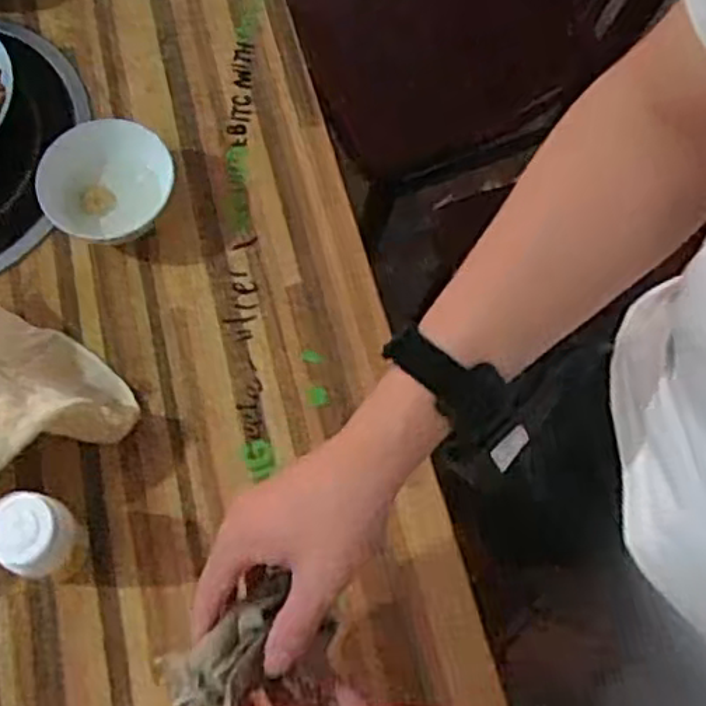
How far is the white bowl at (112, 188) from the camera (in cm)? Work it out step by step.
Edges: (34, 181), (175, 181)
Physical size ≈ 12.3 cm
Size in pixels = 175 - 34 = 141 px
Focal length ≈ 840 px
Distance = focal length · physical size / size in pixels = 840 · 12.3 / 141 = 73.3 cm
